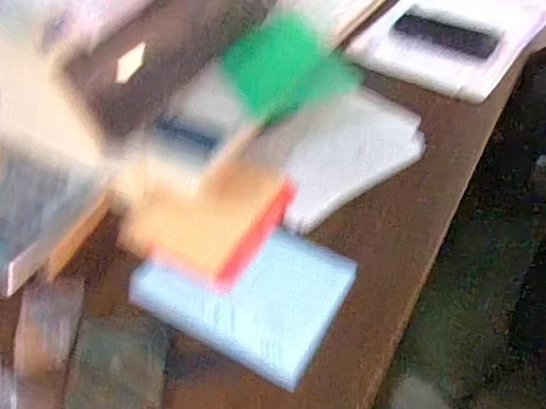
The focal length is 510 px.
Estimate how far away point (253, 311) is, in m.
0.507
